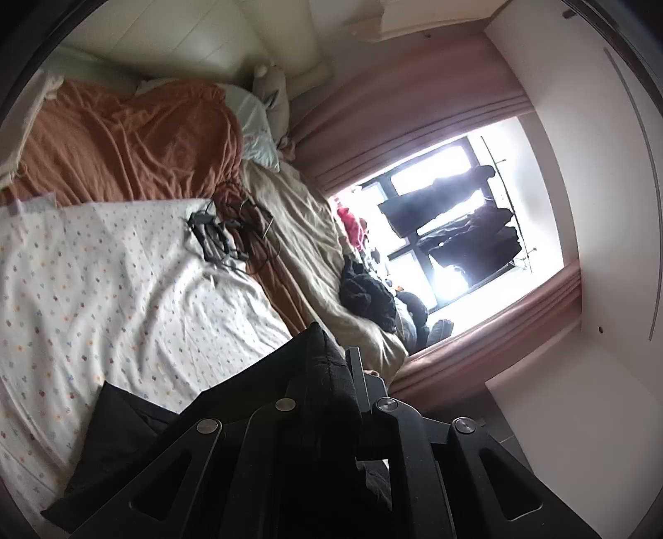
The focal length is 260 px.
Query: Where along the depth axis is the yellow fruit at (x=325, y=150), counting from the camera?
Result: no yellow fruit in view
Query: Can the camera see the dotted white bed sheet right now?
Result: yep
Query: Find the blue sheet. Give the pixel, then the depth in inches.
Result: no blue sheet in this image
